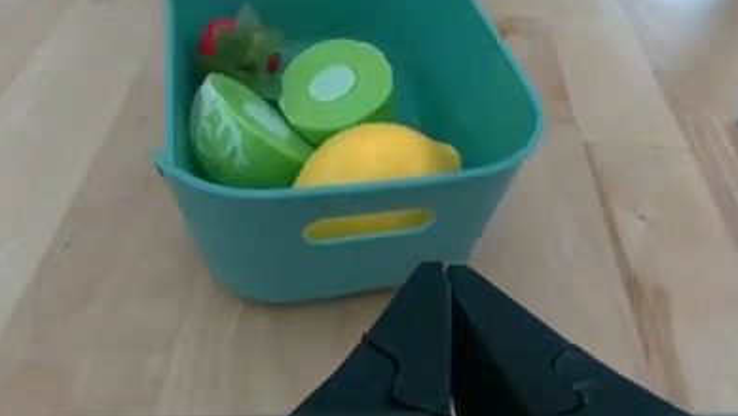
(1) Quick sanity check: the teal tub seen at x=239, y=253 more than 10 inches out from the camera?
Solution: No.
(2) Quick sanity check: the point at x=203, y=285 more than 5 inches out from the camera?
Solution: Yes.
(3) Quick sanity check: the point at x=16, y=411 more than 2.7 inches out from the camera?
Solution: Yes.
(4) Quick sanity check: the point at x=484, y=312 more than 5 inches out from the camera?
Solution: No.
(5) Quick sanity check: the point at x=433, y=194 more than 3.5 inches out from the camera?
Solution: Yes.
